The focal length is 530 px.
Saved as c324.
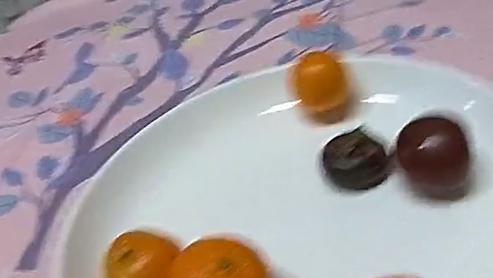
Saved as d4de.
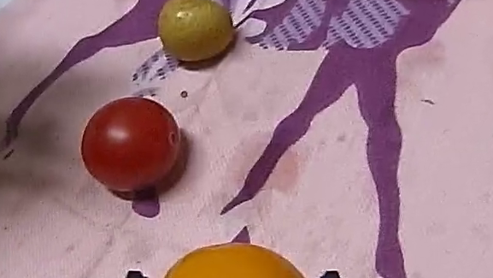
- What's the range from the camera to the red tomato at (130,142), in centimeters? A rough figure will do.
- 15 centimetres
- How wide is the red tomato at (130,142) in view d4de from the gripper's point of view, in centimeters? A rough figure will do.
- 3 centimetres
